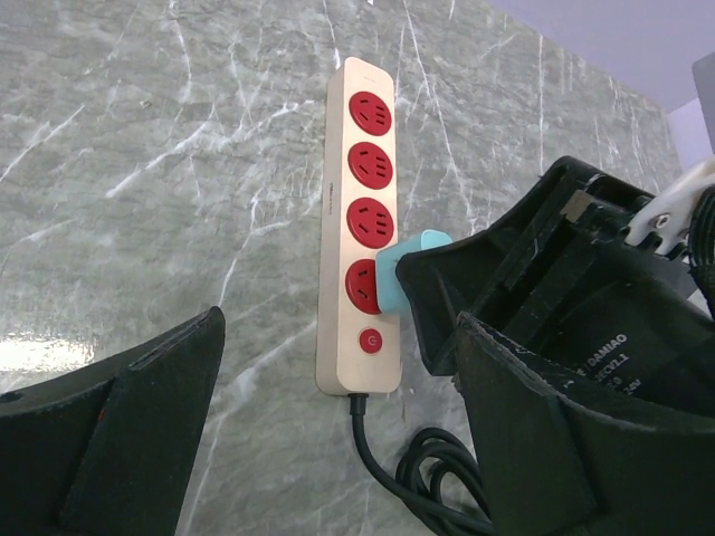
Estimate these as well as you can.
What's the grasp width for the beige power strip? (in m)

0.051

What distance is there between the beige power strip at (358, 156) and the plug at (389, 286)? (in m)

0.102

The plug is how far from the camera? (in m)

0.256

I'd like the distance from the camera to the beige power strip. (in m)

0.305

